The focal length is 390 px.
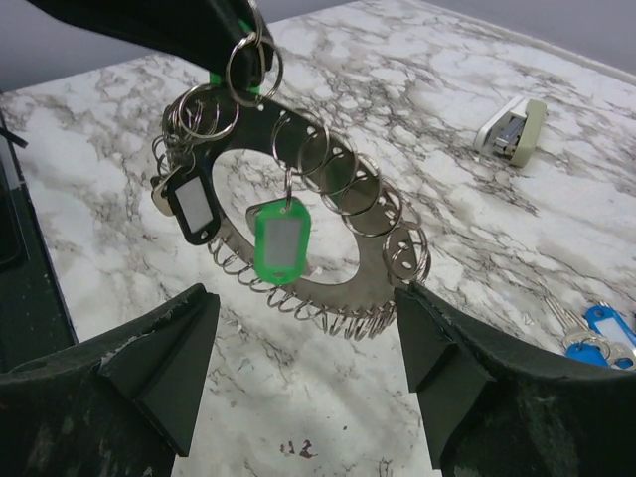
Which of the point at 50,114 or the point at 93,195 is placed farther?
the point at 50,114

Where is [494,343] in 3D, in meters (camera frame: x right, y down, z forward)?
(0.039, 0.023, 0.086)

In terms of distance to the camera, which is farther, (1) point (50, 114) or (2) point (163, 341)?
(1) point (50, 114)

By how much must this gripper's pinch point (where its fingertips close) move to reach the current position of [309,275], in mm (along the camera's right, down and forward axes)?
(-3, 8, 163)

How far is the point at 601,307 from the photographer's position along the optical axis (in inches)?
11.21

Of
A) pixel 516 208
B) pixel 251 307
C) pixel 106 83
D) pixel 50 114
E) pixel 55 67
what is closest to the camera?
pixel 251 307

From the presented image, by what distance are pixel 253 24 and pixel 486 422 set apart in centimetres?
13.0

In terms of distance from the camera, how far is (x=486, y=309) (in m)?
0.291

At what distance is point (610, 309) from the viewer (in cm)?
28.2

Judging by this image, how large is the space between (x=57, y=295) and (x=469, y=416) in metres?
0.326

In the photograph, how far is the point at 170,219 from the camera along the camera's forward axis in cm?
35.5

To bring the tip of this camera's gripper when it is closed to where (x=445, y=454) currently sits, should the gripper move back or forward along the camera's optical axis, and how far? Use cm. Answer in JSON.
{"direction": "back", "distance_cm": 5.6}

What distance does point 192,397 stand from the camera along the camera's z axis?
12.1 centimetres

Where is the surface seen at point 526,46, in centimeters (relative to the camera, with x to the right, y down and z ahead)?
(32.3, -30.7, 60.7)

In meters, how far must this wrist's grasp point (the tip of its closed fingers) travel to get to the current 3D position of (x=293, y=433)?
0.130

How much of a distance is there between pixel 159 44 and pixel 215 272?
0.675 ft

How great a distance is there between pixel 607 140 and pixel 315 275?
14.87 inches

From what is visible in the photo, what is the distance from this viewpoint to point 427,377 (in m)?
0.108

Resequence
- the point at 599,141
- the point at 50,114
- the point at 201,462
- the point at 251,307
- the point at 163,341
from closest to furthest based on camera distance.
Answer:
the point at 163,341 < the point at 201,462 < the point at 251,307 < the point at 599,141 < the point at 50,114

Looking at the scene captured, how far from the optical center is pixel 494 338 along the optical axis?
9.0cm

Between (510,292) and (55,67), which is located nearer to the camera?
(510,292)

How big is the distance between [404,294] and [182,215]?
94 mm

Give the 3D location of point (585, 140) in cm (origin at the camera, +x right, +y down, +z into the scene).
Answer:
(29.9, -11.4, 43.5)

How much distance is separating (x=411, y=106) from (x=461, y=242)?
0.225 metres

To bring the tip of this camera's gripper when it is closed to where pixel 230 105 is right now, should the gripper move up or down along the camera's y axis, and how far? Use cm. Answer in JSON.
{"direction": "up", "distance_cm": 6.7}

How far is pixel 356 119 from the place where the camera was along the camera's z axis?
46.3 cm

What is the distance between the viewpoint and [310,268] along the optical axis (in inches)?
12.49
